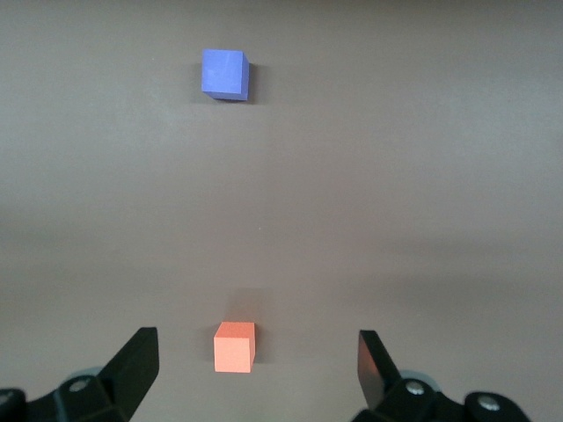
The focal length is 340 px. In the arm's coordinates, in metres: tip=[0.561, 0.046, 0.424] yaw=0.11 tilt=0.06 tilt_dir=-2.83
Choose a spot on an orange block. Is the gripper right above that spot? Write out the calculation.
Orange block: pixel (235, 347)
Going straight down, the gripper lands at: (290, 215)
Error right in the picture: about -0.091 m
Error up in the picture: about -0.216 m
Picture right, in the arm's axes = (cos(yaw), sin(yaw)) = (cos(0.11), sin(0.11)) = (0.994, 0.110)
Picture up, in the arm's axes = (-sin(yaw), cos(yaw)) = (-0.110, 0.994)
Move = error right * picture right + error up * picture up = -0.091 * (0.994, 0.110) + (-0.216) * (-0.110, 0.994) = (-0.067, -0.225) m
Goal = tip + move = (0.561, 0.046) + (-0.067, -0.225) = (0.494, -0.179) m
Length of the move = sqrt((-0.067)^2 + (-0.225)^2) = 0.235 m
Lined up (within 0.02 m)? 0.235 >= 0.02, so no
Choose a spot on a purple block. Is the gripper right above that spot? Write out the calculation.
Purple block: pixel (224, 74)
Going straight down, the gripper lands at: (290, 215)
Error right in the picture: about -0.093 m
Error up in the picture: about 0.217 m
Picture right, in the arm's axes = (cos(yaw), sin(yaw)) = (cos(0.11), sin(0.11)) = (0.994, 0.110)
Picture up, in the arm's axes = (-sin(yaw), cos(yaw)) = (-0.110, 0.994)
Move = error right * picture right + error up * picture up = -0.093 * (0.994, 0.110) + 0.217 * (-0.110, 0.994) = (-0.116, 0.205) m
Goal = tip + move = (0.561, 0.046) + (-0.116, 0.205) = (0.445, 0.251) m
Length of the move = sqrt((-0.116)^2 + 0.205^2) = 0.236 m
Lined up (within 0.02 m)? 0.236 >= 0.02, so no
